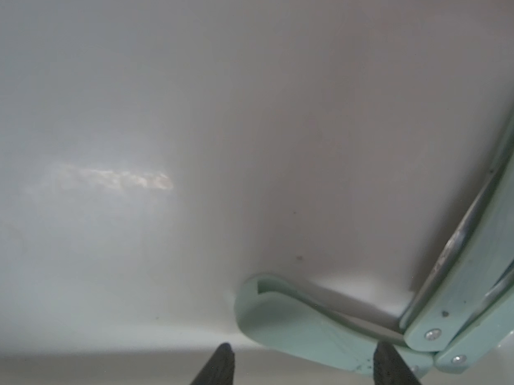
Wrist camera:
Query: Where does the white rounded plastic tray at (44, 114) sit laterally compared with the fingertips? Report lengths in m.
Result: I'd say 0.055 m left.
